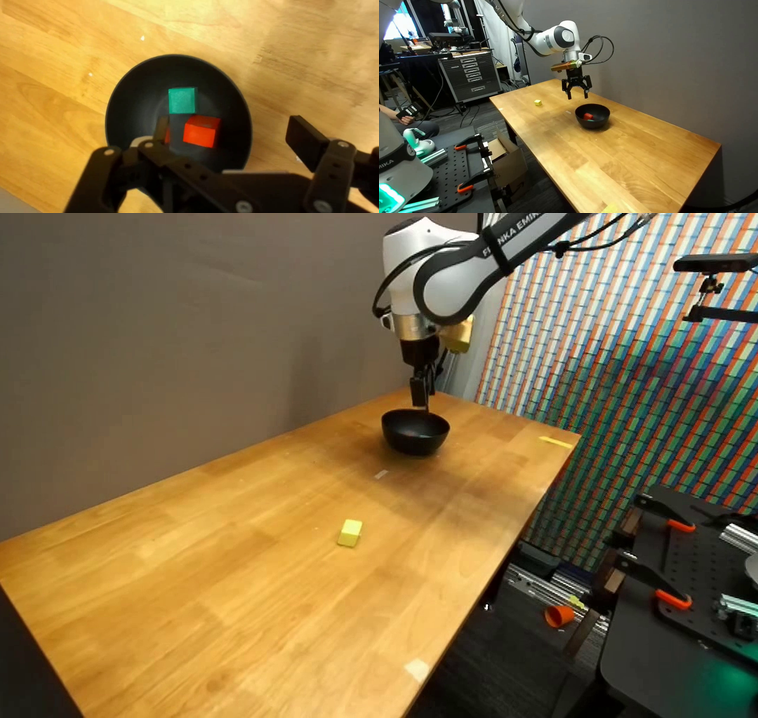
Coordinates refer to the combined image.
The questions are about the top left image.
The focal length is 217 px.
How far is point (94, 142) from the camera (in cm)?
34.8
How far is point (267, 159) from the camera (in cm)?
28.7
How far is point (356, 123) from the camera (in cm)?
25.8
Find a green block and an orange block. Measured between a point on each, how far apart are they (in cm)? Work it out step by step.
Green block: pixel (182, 101), depth ≈ 27.2 cm
Orange block: pixel (200, 135), depth ≈ 25.6 cm
Gap across the image ≈ 4.6 cm
Depth gap = 27.2 - 25.6 = 1.6 cm
Distance = sqrt(gap across the image^2 + depth gap^2) = sqrt(4.6^2 + 1.6^2) = 4.9 cm
